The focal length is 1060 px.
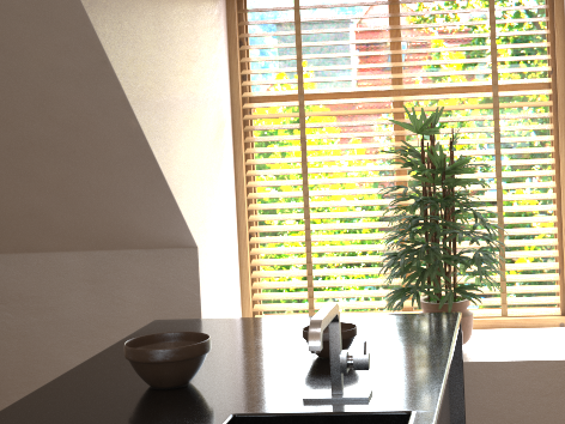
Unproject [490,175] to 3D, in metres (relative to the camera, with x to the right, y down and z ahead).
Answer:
(0.87, -0.15, 4.41)

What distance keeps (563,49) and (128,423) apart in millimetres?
2761

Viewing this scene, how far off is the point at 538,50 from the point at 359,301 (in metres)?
1.34

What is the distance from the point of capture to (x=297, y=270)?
4.65 metres

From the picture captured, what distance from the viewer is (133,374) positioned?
277 cm

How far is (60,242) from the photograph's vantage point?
13.7 ft

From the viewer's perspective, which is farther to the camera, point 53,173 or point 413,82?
point 413,82

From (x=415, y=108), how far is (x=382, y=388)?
221 centimetres

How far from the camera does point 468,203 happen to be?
3.97m

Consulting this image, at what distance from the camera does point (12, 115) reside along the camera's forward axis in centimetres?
354

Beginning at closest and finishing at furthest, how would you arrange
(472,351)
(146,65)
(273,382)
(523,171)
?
1. (273,382)
2. (146,65)
3. (472,351)
4. (523,171)

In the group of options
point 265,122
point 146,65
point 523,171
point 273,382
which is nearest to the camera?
point 273,382

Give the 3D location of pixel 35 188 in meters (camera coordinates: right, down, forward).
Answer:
(-0.87, -0.09, 3.88)

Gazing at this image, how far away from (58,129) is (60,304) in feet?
3.03

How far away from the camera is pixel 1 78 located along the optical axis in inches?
134

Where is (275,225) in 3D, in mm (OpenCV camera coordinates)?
(-26, 59, 4652)

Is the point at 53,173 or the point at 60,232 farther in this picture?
the point at 60,232

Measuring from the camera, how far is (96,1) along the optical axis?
318cm

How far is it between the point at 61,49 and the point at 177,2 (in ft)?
2.64

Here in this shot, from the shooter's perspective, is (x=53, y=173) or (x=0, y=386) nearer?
(x=53, y=173)

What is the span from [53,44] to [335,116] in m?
1.68

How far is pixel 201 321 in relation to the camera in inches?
136

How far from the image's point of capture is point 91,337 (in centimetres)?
424
